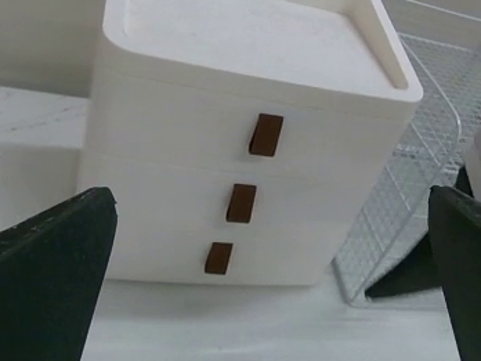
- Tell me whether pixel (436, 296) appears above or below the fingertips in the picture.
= Below
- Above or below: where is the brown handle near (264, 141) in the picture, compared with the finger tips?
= Above
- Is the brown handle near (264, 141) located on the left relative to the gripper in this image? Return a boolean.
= True
